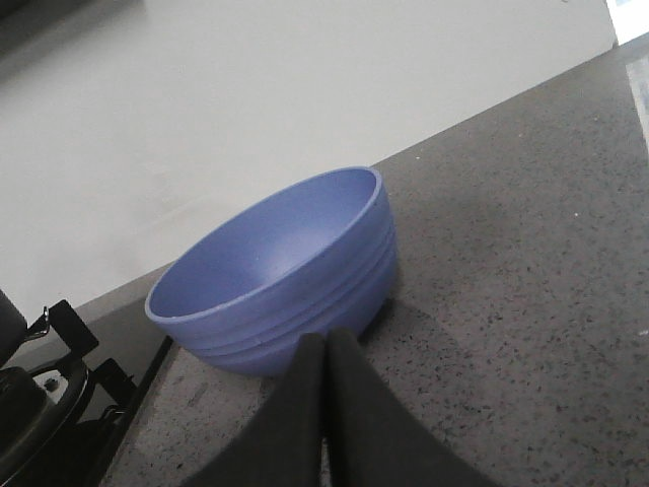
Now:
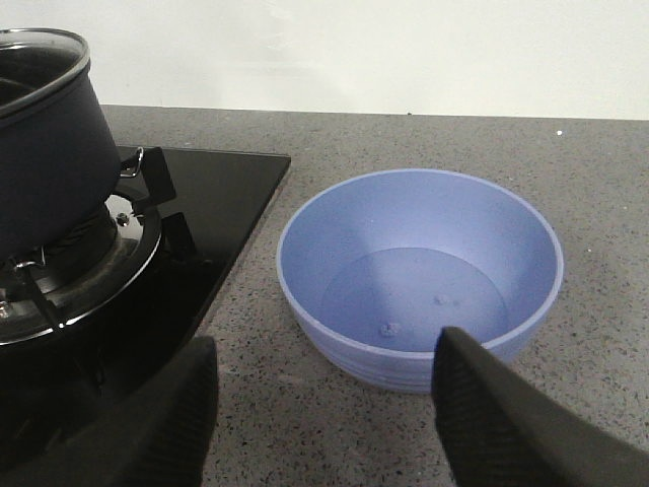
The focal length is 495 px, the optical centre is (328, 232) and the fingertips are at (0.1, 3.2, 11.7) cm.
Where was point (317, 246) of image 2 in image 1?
[207, 294]
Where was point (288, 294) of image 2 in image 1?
[167, 319]
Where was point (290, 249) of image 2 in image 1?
[167, 297]
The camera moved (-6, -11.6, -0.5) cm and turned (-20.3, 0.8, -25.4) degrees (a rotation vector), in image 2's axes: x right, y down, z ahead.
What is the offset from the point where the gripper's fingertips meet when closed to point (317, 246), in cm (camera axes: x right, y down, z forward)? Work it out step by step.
Same point in image 1: (207, 294)
Lens distortion: small
Without the rotation = (207, 294) rotated by (20.3, -0.8, 25.4) degrees = (219, 59)
Parallax in y = 59 - 246 = -187 px
Pixels from centre = 59 - 232 = -173 px
Depth = (focal length * move down - pixels from centre * move ahead) / parallax = (495 * (-11.6) - (-173) * (-0.5)) / (-187) = (-5742 - 86.5) / (-187) = -5828.5 / (-187) = 31.2 cm
Right of the camera = (x - centre x) * depth / focal length = (317 - 328) * 31.2 / 495 = -0.7 cm
Down from the camera = (y - centre y) * depth / focal length = (246 - 232) * 31.2 / 495 = 0.9 cm
Offset = (right, down, depth) - fingertips = (-0.7, 0.9, 31.2) - (0.1, 3.2, 11.7) = (-0.8, -2.3, 19.5) cm
If I closed now, would that point be between the fingertips? no
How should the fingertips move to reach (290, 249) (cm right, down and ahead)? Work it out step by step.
Same point in image 1: (167, 297)
Lens distortion: small
Without the rotation = (167, 297) rotated by (20.3, -0.8, 25.4) degrees = (179, 43)
Parallax in y = 43 - 249 = -206 px
Pixels from centre = 43 - 232 = -189 px
Depth = (focal length * move down - pixels from centre * move ahead) / parallax = (495 * (-11.6) - (-189) * (-0.5)) / (-206) = (-5742 - 94.5) / (-206) = -5836.5 / (-206) = 28.3 cm
Right of the camera = (x - centre x) * depth / focal length = (290 - 328) * 28.3 / 495 = -2.2 cm
Down from the camera = (y - centre y) * depth / focal length = (249 - 232) * 28.3 / 495 = 1.0 cm
Offset = (right, down, depth) - fingertips = (-2.2, 1.0, 28.3) - (0.1, 3.2, 11.7) = (-2.3, -2.2, 16.6) cm
If I closed now, would that point be between the fingertips? no
